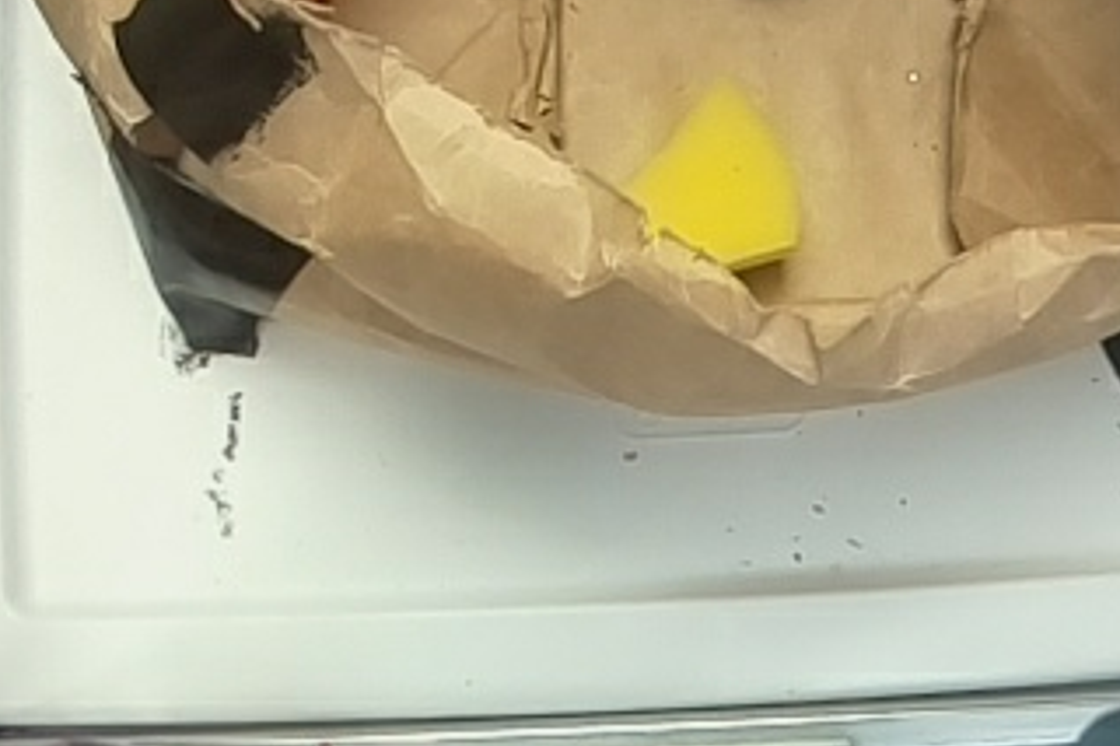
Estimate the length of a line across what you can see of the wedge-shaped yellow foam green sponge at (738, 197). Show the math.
Real size ≈ 3.9 cm
Edge pixels: (669, 140), (796, 245)
Apparent size = sqrt((796 - 669)^2 + (245 - 140)^2) = 165 px
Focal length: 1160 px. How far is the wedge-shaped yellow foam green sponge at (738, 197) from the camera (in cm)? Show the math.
Depth = focal length * real size / apparent size = 1160 * 3.9 / 165 = 27.4 cm
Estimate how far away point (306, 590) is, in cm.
29.0
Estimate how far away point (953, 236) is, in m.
0.29
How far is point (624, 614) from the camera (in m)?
0.29
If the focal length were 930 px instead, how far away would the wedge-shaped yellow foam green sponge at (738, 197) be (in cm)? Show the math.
Depth = focal length * real size / apparent size = 930 * 3.9 / 165 = 22.0 cm
